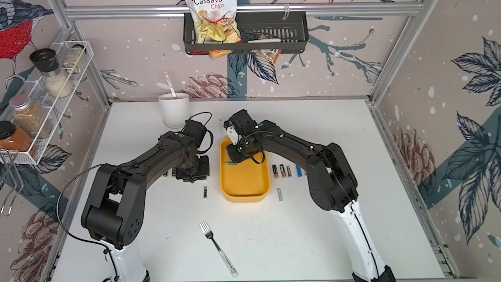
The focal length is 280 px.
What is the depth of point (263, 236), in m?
0.861
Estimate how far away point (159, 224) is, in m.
0.880
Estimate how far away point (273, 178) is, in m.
0.987
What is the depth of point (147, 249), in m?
0.860
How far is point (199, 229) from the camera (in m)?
0.866
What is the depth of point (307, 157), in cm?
63.0
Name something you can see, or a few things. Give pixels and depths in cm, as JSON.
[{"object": "clear acrylic spice rack", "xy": [55, 74], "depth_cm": 77.1}, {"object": "silver metal fork", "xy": [207, 231], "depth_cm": 86.9}, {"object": "white ceramic cup", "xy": [174, 110], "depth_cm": 108.2}, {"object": "small clear spice jar", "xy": [75, 54], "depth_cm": 88.4}]
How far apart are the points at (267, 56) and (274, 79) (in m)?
0.325
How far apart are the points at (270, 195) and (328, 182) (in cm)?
35.9
